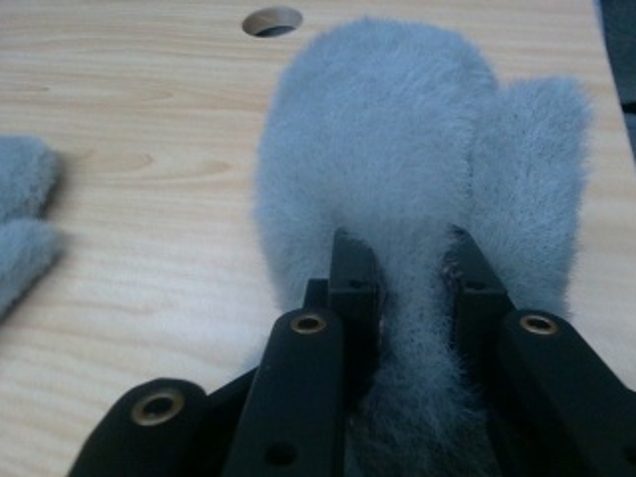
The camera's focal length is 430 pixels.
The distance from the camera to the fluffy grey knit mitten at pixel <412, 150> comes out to 11.0 centimeters.
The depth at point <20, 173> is 23.6 centimeters.
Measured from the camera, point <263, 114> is 28.3 centimeters away.
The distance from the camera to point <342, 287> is 7.9 centimeters.
